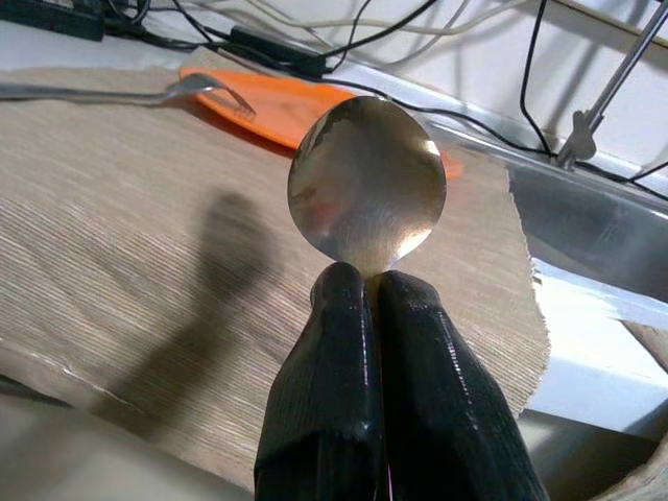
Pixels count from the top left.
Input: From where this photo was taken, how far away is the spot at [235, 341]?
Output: 15.8 cm.
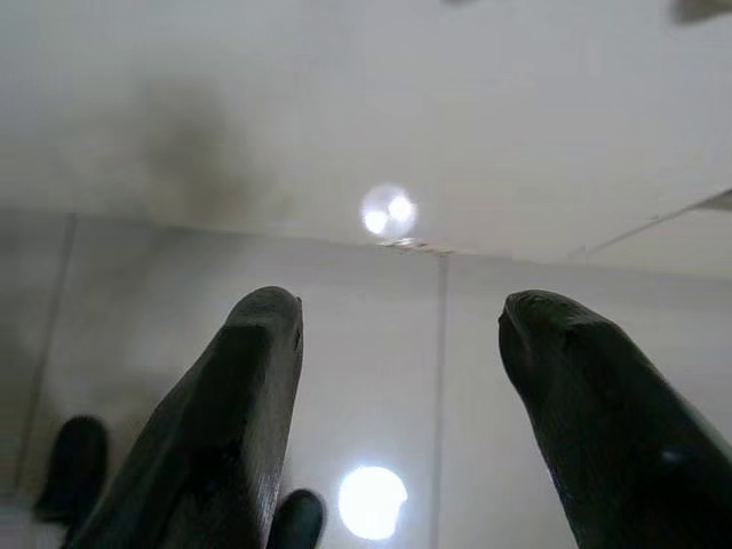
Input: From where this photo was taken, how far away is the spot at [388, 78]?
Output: 29.7 cm.
